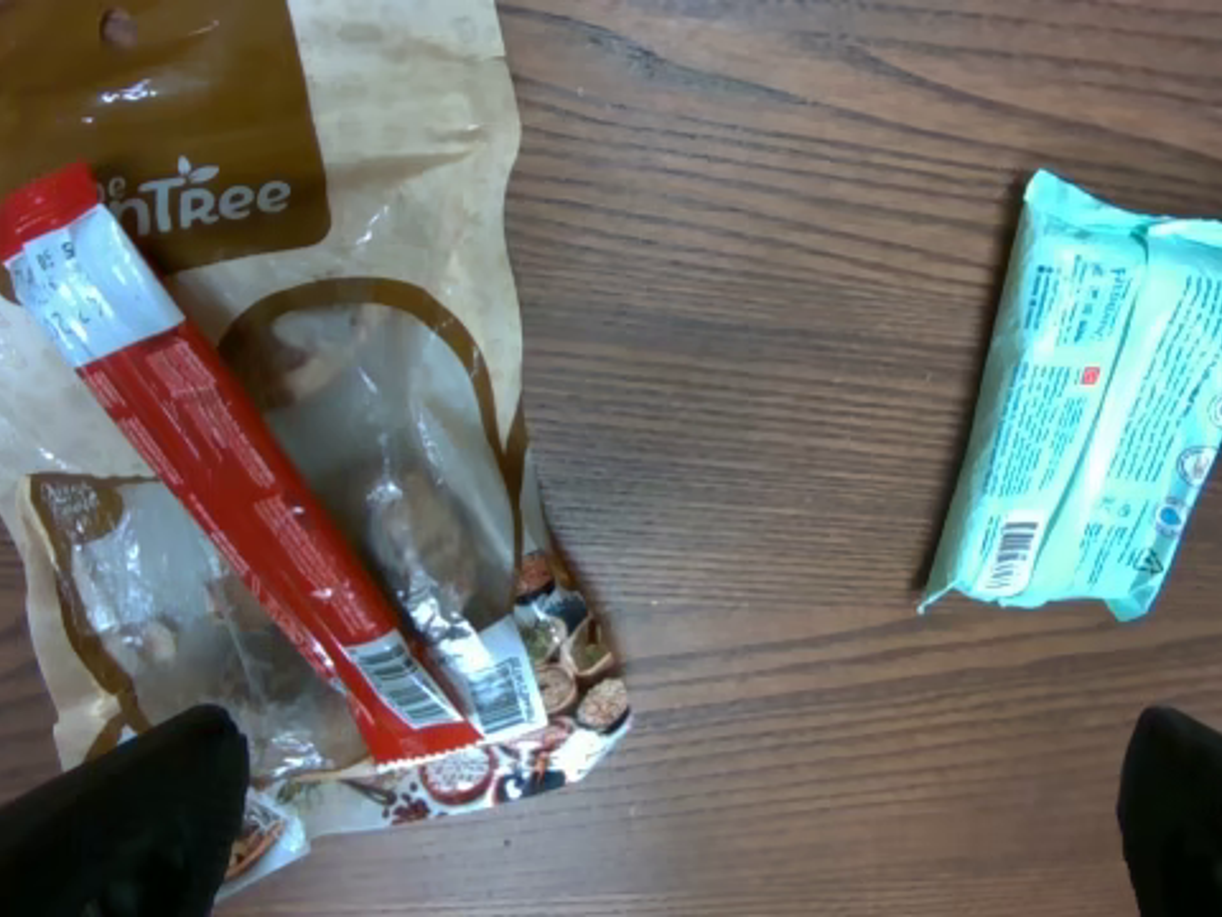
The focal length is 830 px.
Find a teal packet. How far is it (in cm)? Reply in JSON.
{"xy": [1144, 294], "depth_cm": 21.8}
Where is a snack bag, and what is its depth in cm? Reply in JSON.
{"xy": [301, 169], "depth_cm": 17.7}
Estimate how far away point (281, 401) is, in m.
0.187
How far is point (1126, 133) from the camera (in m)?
0.227
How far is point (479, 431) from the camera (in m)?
0.215
